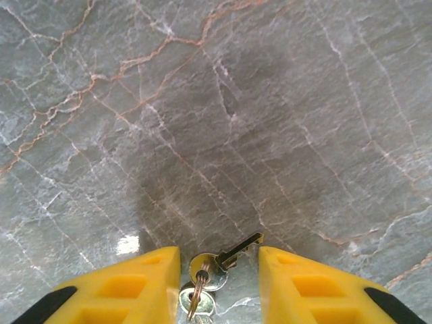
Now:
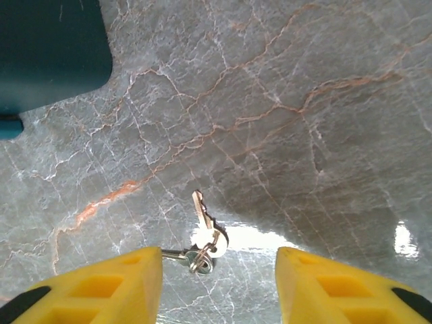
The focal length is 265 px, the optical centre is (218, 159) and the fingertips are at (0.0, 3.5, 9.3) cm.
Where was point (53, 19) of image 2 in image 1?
out of view
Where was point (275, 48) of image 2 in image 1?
out of view
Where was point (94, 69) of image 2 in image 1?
out of view
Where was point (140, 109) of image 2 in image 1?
out of view
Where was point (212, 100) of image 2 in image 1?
[83, 41]
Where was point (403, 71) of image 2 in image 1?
out of view
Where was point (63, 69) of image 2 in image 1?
out of view
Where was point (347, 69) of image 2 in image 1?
out of view
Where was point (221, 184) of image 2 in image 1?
[116, 153]
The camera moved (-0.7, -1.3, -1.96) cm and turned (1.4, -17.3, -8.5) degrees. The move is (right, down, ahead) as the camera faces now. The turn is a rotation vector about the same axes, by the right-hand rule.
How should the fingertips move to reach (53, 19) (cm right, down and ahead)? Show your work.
In image 1: out of view, so can't triangulate
Depth ≈ 9.2 cm
Right of the camera = (x − centre x) × depth ÷ focal length = (53 − 218) × 9.2 ÷ 265 = -5.7 cm
Down from the camera = (y − centre y) × depth ÷ focal length = (19 − 159) × 9.2 ÷ 265 = -4.9 cm
From the fingertips = (right, down, depth) − fingertips = (-5.7, -4.9, 9.2) − (0.0, 3.5, 9.3) = (-5.7, -8.4, -0.1) cm
Between the fingers? no
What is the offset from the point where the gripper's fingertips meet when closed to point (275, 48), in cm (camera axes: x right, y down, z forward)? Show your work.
In image 1: out of view, so can't triangulate
Depth ≈ 9.1 cm
Right of the camera = (x − centre x) × depth ÷ focal length = (275 − 218) × 9.1 ÷ 265 = 2.0 cm
Down from the camera = (y − centre y) × depth ÷ focal length = (48 − 159) × 9.1 ÷ 265 = -3.8 cm
From the fingertips = (right, down, depth) − fingertips = (2.0, -3.8, 9.1) − (0.0, 3.5, 9.3) = (2.0, -7.3, -0.2) cm
Between the fingers? no
